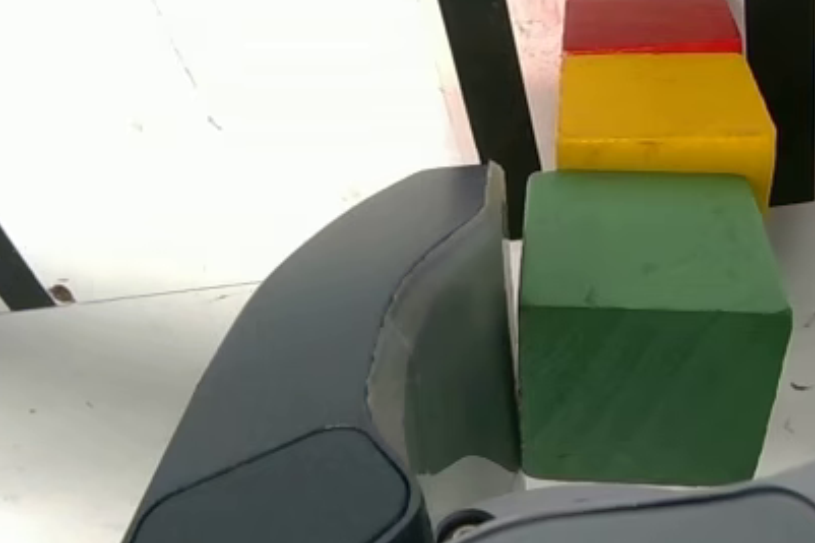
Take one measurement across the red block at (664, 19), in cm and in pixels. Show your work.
True size: about 3.9 cm
Edges: (565, 21), (732, 19)
Apparent size = sqrt((732 - 565)^2 + (21 - 19)^2) = 167 px
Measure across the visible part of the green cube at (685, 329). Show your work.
True size: about 3.8 cm
Edges: (519, 324), (789, 333)
Apparent size = sqrt((789 - 519)^2 + (333 - 324)^2) = 270 px
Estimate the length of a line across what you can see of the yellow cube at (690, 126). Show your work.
True size: about 4.0 cm
Edges: (560, 116), (775, 133)
Apparent size = sqrt((775 - 560)^2 + (133 - 116)^2) = 216 px
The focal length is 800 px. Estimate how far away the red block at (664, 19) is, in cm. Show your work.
Distance from the camera = focal length * true size / apparent size = 800 * 3.9 / 167 = 18.7 cm
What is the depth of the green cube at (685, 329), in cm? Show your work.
Distance from the camera = focal length * true size / apparent size = 800 * 3.8 / 270 = 11.3 cm
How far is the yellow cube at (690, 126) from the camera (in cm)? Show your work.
Distance from the camera = focal length * true size / apparent size = 800 * 4.0 / 216 = 14.8 cm
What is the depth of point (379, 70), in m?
0.226
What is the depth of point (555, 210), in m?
0.137
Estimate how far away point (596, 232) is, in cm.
13.0
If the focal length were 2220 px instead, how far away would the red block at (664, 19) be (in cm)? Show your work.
Distance from the camera = focal length * true size / apparent size = 2220 * 3.9 / 167 = 51.8 cm
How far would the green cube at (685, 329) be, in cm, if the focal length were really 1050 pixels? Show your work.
Distance from the camera = focal length * true size / apparent size = 1050 * 3.8 / 270 = 14.8 cm
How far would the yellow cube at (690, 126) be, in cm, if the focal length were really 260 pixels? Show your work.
Distance from the camera = focal length * true size / apparent size = 260 * 4.0 / 216 = 4.8 cm
